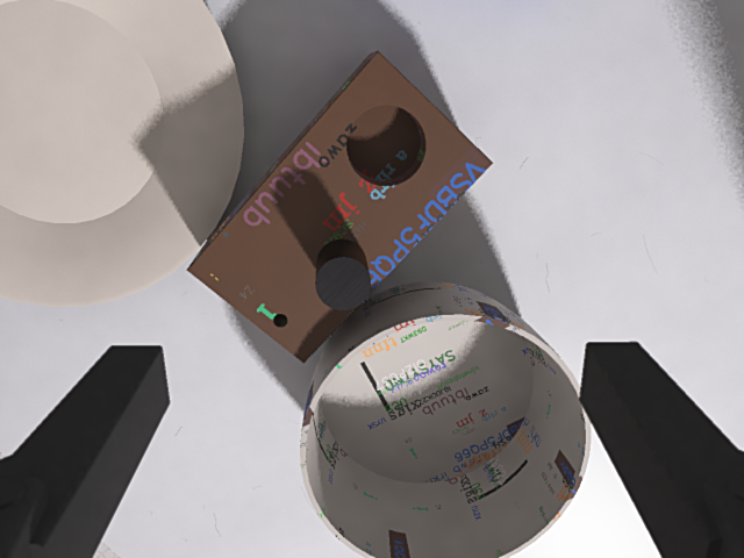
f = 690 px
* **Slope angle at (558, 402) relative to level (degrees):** 85°
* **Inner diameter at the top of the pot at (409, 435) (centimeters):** 13 cm
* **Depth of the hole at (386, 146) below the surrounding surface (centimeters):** 2 cm
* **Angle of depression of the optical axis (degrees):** 73°
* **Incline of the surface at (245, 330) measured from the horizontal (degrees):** 0°
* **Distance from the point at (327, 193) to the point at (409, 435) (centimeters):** 16 cm
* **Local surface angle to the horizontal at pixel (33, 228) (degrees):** 23°
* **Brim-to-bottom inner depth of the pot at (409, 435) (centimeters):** 7 cm
